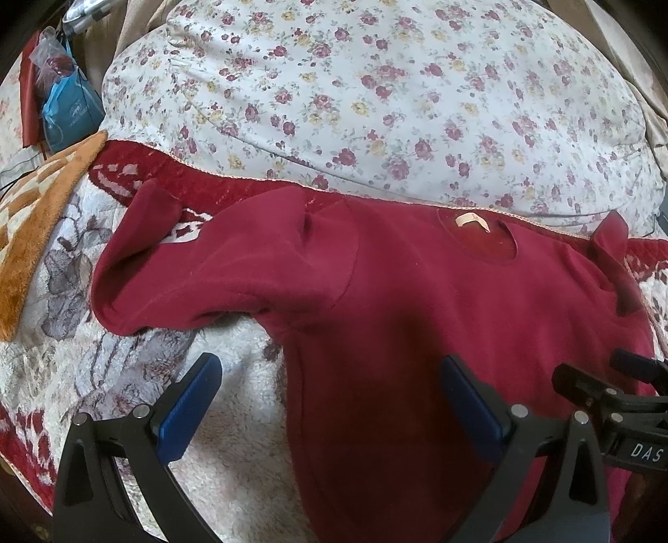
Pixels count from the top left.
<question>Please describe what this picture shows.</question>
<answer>A dark red long-sleeved sweatshirt lies on a patterned plush blanket in front of a white floral fabric bundle, with black and blue gripper jaws visible along the lower part of the image.</answer>
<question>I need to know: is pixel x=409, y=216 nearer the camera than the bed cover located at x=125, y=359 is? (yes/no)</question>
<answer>no</answer>
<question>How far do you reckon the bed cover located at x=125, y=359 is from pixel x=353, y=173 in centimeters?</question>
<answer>34.2 cm</answer>
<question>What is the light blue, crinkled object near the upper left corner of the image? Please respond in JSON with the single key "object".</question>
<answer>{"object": "plastic bag"}</answer>
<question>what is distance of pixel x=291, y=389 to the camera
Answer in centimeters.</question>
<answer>11.6 cm</answer>
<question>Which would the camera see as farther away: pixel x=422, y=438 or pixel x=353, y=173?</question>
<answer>pixel x=353, y=173</answer>
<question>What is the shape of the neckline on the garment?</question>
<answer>Round</answer>
